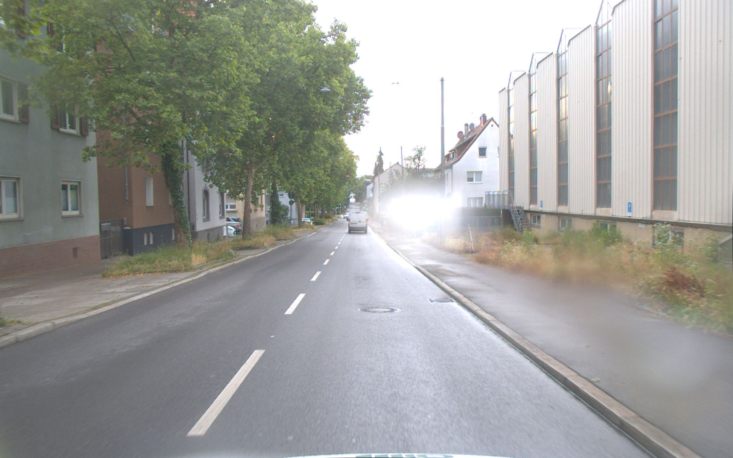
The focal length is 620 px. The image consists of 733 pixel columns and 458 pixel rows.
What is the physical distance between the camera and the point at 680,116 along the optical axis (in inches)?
877

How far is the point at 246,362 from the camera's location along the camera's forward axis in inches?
268

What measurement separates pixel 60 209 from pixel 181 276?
377 inches

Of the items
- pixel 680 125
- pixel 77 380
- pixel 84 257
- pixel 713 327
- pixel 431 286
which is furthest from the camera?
pixel 84 257

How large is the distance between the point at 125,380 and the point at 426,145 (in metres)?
66.3

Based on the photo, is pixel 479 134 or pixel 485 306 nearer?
pixel 485 306

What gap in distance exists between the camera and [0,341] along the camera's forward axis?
771 centimetres

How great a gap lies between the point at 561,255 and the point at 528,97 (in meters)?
28.2

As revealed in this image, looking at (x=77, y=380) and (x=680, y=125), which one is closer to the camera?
(x=77, y=380)

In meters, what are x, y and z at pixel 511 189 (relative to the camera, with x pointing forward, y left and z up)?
(43.36, -9.78, 2.38)

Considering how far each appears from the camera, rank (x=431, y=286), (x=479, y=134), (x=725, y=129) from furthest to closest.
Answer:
1. (x=479, y=134)
2. (x=725, y=129)
3. (x=431, y=286)

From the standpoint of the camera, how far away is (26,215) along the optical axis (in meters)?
21.2

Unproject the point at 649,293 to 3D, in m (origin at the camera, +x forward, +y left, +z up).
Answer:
(10.16, -4.56, -1.08)

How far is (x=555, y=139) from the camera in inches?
1435

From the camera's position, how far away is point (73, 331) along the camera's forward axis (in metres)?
8.94

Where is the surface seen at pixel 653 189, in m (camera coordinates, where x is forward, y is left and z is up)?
(24.55, -11.19, 1.37)

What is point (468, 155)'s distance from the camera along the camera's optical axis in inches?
2773

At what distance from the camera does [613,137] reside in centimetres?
2808

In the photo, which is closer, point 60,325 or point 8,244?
point 60,325

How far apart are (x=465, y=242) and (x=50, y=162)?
17286 mm

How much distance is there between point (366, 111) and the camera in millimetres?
51668

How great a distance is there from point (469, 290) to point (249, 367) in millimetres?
7404

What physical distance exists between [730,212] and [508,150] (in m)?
28.8
